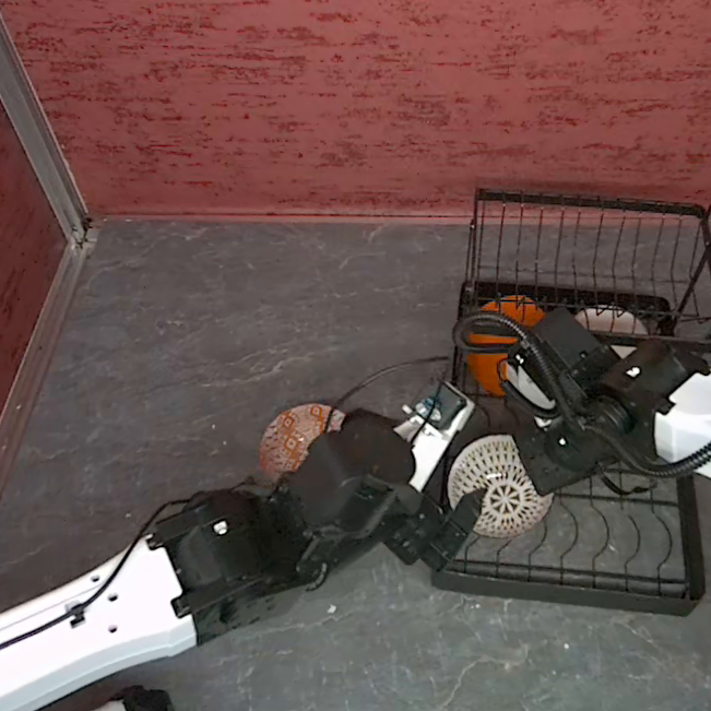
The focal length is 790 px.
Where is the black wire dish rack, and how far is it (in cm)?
(628, 535), 90.6 cm
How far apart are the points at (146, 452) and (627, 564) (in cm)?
58.8
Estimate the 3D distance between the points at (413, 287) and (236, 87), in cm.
37.4
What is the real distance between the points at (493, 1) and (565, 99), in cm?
18.6
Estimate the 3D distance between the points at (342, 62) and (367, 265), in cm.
30.0
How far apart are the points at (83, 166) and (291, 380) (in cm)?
47.8
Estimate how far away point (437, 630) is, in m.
0.847
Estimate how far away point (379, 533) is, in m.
0.597
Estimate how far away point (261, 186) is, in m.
1.219
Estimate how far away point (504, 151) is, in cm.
116.1
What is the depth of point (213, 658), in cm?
82.9
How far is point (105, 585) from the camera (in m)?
0.475
